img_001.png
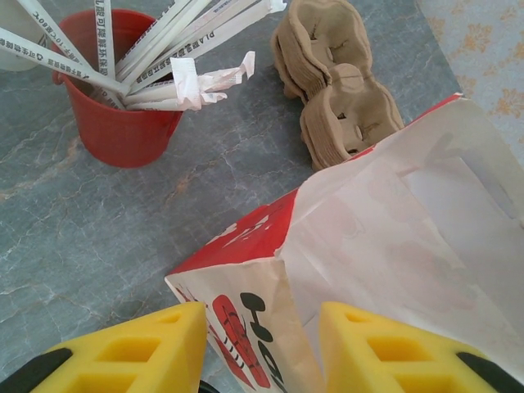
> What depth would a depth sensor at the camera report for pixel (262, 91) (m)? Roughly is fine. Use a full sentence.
From where the picture was taken, pixel (262, 91) is about 0.43 metres away.
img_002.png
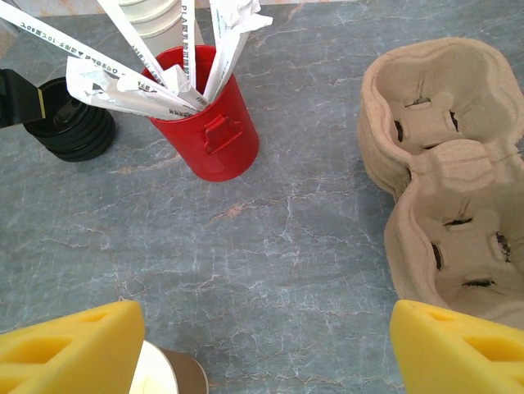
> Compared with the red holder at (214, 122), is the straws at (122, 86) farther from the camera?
no
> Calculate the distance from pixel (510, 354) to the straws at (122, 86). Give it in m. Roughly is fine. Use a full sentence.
The direct distance between pixel (510, 354) and the straws at (122, 86) works out to 0.20 metres.
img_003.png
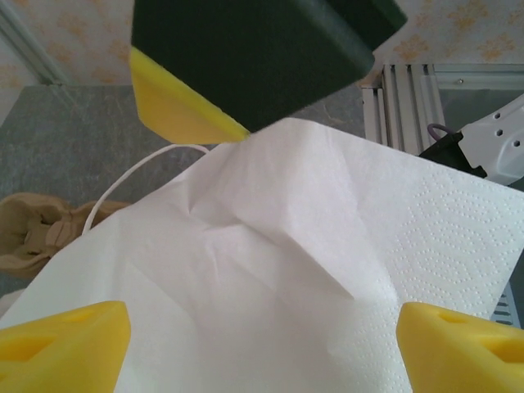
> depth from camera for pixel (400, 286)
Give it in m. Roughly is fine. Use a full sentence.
The range from the camera to pixel (400, 286) is 0.12 metres.
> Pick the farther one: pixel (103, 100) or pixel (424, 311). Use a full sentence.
Checking pixel (103, 100) against pixel (424, 311), the farther from the camera turns out to be pixel (103, 100).
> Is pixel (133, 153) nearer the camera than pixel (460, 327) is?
no
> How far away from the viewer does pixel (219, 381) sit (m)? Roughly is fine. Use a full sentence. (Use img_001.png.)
The distance between the lens and pixel (219, 381) is 0.31 metres.
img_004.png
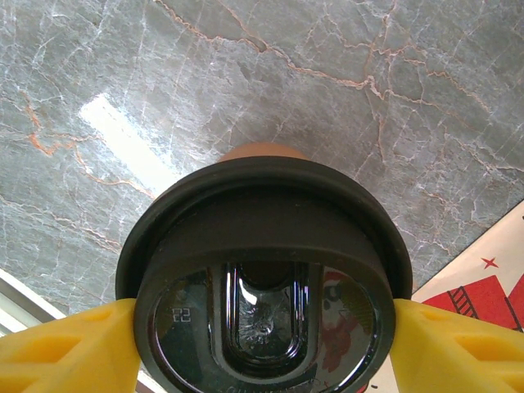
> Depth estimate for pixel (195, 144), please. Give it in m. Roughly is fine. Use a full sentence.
Measured from the camera, pixel (195, 144) is 0.17 metres away.
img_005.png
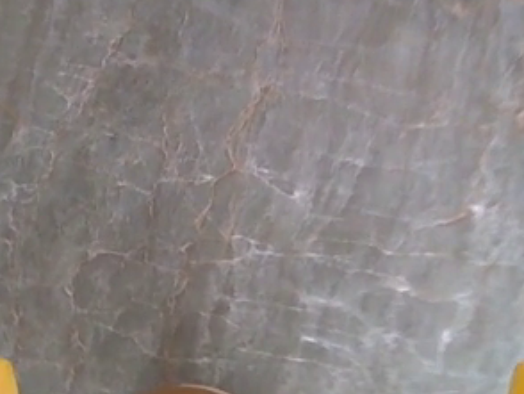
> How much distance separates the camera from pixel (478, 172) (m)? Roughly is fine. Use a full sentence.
Relative to the camera, pixel (478, 172) sits at a depth of 0.23 metres.
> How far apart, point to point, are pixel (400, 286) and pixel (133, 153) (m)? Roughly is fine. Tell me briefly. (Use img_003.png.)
Straight-line distance, pixel (400, 286) to pixel (133, 153): 0.54 metres.
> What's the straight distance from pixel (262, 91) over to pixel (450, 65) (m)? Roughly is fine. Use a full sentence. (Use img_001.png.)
Pixel (262, 91) and pixel (450, 65) sit about 0.48 metres from each other.
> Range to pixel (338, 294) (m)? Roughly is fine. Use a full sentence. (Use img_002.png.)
Pixel (338, 294) is at a depth of 0.29 metres.
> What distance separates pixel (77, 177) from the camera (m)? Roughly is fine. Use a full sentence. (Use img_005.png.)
The scene depth at pixel (77, 177) is 0.25 metres.
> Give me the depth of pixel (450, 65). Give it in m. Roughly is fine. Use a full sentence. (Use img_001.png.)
The distance between the lens and pixel (450, 65) is 0.66 metres.
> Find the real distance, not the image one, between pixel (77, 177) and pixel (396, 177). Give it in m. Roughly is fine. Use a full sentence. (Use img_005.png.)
Pixel (77, 177) and pixel (396, 177) are 0.11 metres apart.
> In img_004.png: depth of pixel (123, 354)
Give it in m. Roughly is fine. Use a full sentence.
The range from the camera to pixel (123, 354) is 0.08 metres.
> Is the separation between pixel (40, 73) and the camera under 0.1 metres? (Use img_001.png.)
no
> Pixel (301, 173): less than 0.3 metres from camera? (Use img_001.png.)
no
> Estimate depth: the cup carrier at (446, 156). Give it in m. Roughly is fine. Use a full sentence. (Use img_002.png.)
The distance between the lens and the cup carrier at (446, 156) is 0.22 metres.
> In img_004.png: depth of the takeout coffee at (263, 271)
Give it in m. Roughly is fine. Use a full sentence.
The distance from the camera to the takeout coffee at (263, 271) is 0.08 metres.
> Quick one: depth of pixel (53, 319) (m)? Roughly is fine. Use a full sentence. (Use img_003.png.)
Relative to the camera, pixel (53, 319) sits at a depth of 0.08 metres.
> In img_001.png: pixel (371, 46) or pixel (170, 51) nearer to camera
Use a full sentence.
In the depth comparison of pixel (371, 46) and pixel (170, 51), the closer one is pixel (170, 51).
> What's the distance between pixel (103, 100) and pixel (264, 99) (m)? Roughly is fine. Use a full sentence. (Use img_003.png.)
The straight-line distance between pixel (103, 100) and pixel (264, 99) is 0.67 metres.
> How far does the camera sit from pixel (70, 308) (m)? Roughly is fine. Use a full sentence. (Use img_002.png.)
Seen from the camera, pixel (70, 308) lies at a depth of 0.35 metres.
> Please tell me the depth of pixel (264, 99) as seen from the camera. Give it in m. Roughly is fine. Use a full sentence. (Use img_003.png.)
The distance between the lens and pixel (264, 99) is 0.08 metres.
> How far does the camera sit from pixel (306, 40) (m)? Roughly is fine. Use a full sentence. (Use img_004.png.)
From where the picture was taken, pixel (306, 40) is about 0.16 metres away.
